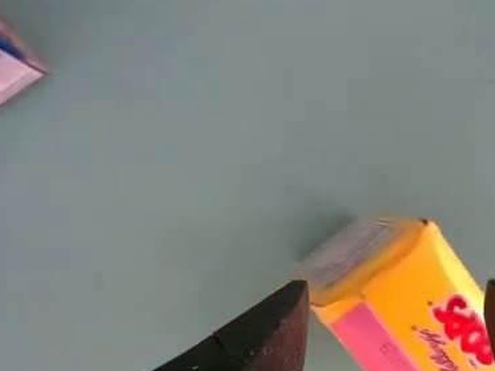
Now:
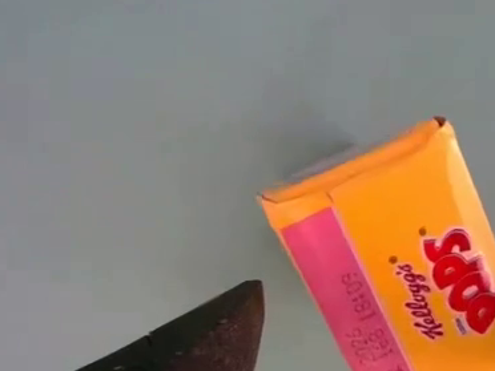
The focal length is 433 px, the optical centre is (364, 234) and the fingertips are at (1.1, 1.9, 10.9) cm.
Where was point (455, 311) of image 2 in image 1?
[467, 354]
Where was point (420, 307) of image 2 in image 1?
[441, 357]
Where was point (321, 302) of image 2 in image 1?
[370, 370]
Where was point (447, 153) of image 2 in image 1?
[435, 243]
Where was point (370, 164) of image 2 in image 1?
[382, 264]
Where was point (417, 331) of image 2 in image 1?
out of view
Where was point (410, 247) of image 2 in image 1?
[424, 316]
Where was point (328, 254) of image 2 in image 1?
[367, 334]
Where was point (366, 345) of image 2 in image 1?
out of view
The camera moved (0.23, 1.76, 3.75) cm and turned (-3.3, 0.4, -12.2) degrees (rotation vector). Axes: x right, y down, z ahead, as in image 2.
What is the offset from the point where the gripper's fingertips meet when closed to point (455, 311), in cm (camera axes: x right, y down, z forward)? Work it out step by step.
Match in image 1: (467, 354)
Lens distortion: small
With the camera's turn undone = (467, 354) rotated by (3.3, -0.4, 12.2) degrees = (438, 346)
Shift in y = 346 - 311 = 35 px
Pixels from centre = 346 - 234 = 112 px
Depth = (focal length * move down - pixels from centre * move ahead) / shift = (433 * 1.76 - 112 * 3.75) / 35 = (762.08 - 420) / 35 = 342.08 / 35 = 9.8 cm
Right of the camera = (x - centre x) * depth / focal length = (455 - 364) * 9.8 / 433 = 2.1 cm
Down from the camera = (y - centre y) * depth / focal length = (311 - 234) * 9.8 / 433 = 1.7 cm
From the fingertips = (right, down, depth) - fingertips = (2.1, 1.7, 9.8) - (1.1, 1.9, 10.9) = (1.0, -0.2, -1.1) cm
Between the fingers? yes
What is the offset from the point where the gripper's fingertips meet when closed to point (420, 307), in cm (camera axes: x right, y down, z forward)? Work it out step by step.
Match in image 1: (441, 357)
Lens distortion: small
With the camera's turn undone = (441, 357) rotated by (3.3, -0.4, 12.2) degrees = (412, 343)
Shift in y = 343 - 307 = 36 px
Pixels from centre = 343 - 234 = 109 px
Depth = (focal length * move down - pixels from centre * move ahead) / shift = (433 * 1.76 - 109 * 3.75) / 36 = (762.08 - 408.75) / 36 = 353.33 / 36 = 9.8 cm
Right of the camera = (x - centre x) * depth / focal length = (420 - 364) * 9.8 / 433 = 1.3 cm
Down from the camera = (y - centre y) * depth / focal length = (307 - 234) * 9.8 / 433 = 1.7 cm
From the fingertips = (right, down, depth) - fingertips = (1.3, 1.7, 9.8) - (1.1, 1.9, 10.9) = (0.2, -0.2, -1.1) cm
Between the fingers? yes
